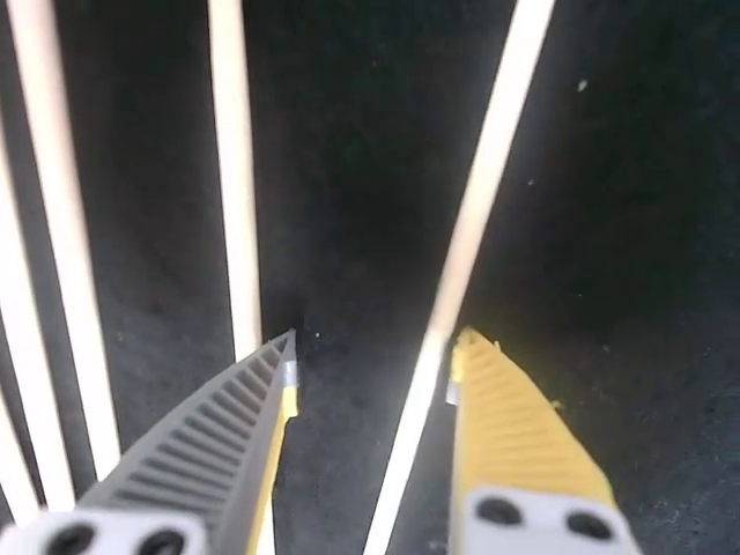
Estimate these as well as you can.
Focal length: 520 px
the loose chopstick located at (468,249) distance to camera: 4.9 inches
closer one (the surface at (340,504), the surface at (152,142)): the surface at (152,142)
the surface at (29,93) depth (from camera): 4.3 inches
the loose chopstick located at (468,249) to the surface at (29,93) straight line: 4.0 inches
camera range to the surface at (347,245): 4.9 inches
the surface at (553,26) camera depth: 4.0 inches
